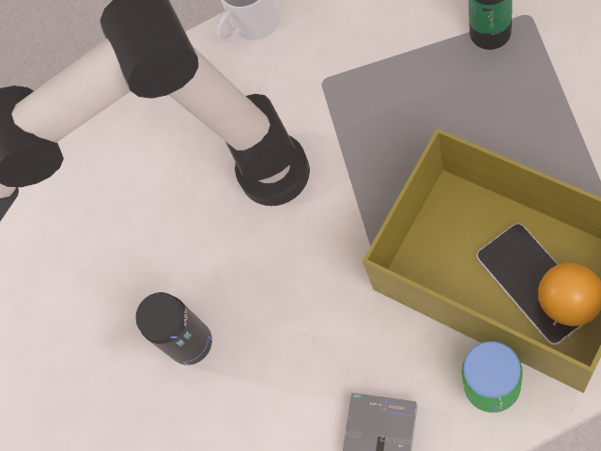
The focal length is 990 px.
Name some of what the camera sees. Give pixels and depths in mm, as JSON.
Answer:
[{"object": "jar", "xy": [492, 377], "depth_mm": 1156}, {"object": "phone", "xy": [523, 277], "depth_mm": 1279}]

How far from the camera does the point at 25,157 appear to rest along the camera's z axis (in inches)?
42.79

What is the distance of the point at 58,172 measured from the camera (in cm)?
147.8

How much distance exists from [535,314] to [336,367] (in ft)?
0.875

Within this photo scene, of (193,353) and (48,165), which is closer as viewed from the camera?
(48,165)

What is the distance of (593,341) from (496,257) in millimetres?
162

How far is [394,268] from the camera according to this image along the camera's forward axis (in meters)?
1.325

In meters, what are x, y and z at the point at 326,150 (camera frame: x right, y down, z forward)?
(0.037, -0.107, 1.410)

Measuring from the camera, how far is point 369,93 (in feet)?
4.691

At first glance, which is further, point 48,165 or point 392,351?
point 392,351

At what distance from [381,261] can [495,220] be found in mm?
171

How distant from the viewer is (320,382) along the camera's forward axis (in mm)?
1291

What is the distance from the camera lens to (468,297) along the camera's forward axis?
4.238 ft

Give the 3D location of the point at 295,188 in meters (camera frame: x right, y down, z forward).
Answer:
(-0.007, -0.051, 1.367)

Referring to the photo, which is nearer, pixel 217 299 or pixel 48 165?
pixel 48 165

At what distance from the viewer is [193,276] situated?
1.378 metres

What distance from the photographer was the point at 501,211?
132.5 cm

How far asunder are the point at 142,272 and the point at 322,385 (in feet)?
1.010
